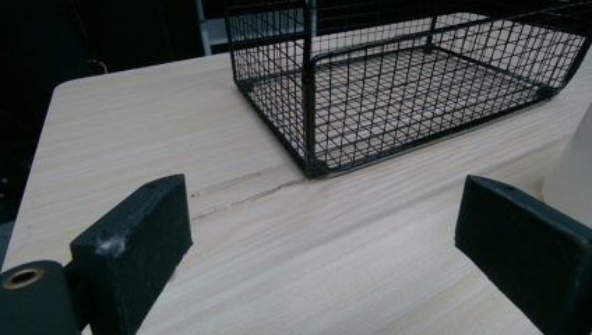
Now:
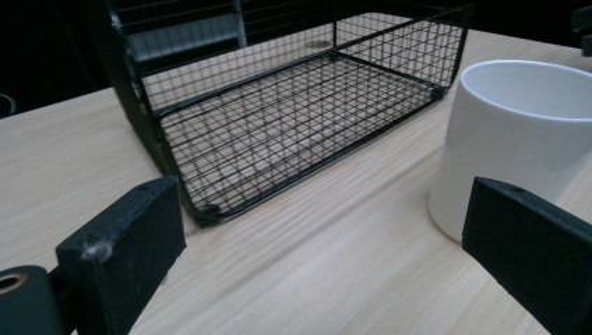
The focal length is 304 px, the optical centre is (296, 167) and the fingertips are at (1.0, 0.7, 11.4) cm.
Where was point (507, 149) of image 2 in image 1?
out of view
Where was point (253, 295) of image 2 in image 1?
[363, 241]
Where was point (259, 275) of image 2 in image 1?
[367, 226]
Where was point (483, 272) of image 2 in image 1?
out of view
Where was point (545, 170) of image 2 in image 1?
out of view
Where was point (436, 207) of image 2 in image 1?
[551, 196]
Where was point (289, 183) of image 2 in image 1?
[393, 153]
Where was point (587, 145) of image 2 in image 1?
out of view
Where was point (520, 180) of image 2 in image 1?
out of view
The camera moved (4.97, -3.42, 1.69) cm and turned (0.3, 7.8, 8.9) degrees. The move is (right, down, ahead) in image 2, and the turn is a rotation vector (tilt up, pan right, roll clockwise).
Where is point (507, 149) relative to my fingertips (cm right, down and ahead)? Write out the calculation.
Same point in image 1: out of view, so can't triangulate
Depth ≈ 14.7 cm
Right of the camera = (x − centre x) × depth / focal length = (507 − 296) × 14.7 / 304 = 10.2 cm
Down from the camera = (y − centre y) × depth / focal length = (149 − 167) × 14.7 / 304 = -0.9 cm
Offset = (right, down, depth) − fingertips = (10.2, -0.9, 14.7) − (1.0, 0.7, 11.4) = (9.2, -1.6, 3.3) cm
If I closed now, would that point be between the fingertips? no
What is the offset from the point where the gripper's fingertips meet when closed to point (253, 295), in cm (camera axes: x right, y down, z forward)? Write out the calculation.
Same point in image 1: (363, 241)
Lens distortion: small
With the camera's turn undone = (363, 241) rotated by (-0.3, -7.8, -8.9) degrees = (331, 233)
Shift in x = 331 − 253 = 78 px
Pixels from centre = 331 − 296 = 35 px
Depth = (focal length × move right − pixels from centre × move ahead) / shift = (304 × 4.97 − 35 × 1.69) / 78 = (1510.88 − 59.15) / 78 = 1451.73 / 78 = 18.6 cm
Right of the camera = (x − centre x) × depth / focal length = (253 − 296) × 18.6 / 304 = -2.6 cm
Down from the camera = (y − centre y) × depth / focal length = (295 − 167) × 18.6 / 304 = 7.8 cm
Offset = (right, down, depth) − fingertips = (-2.6, 7.8, 18.6) − (1.0, 0.7, 11.4) = (-3.6, 7.1, 7.2) cm
If I closed now, would that point be between the fingertips? no
